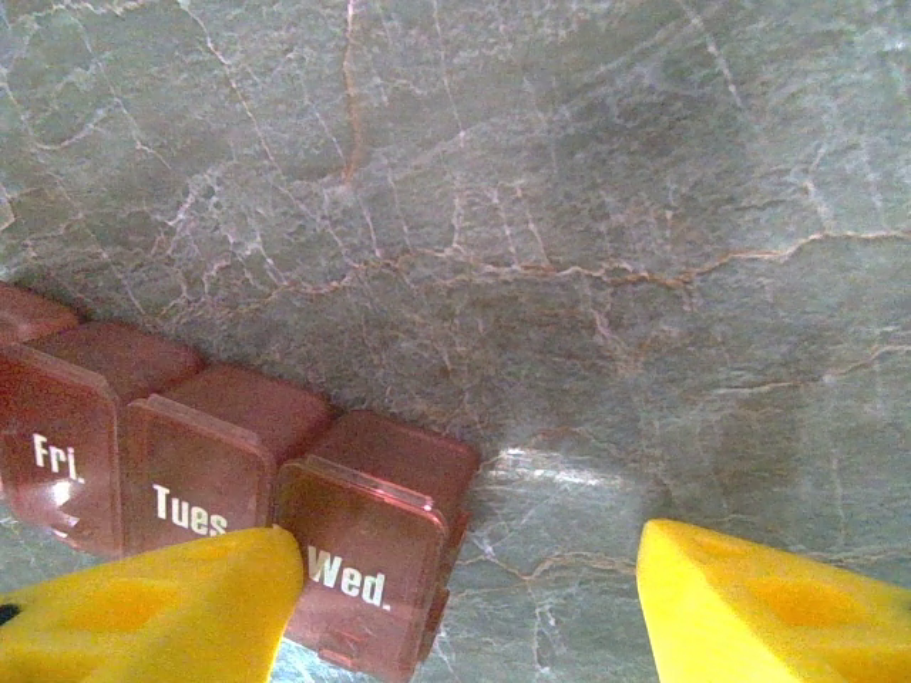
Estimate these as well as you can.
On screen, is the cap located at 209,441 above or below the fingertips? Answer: above
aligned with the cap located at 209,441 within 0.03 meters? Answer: no
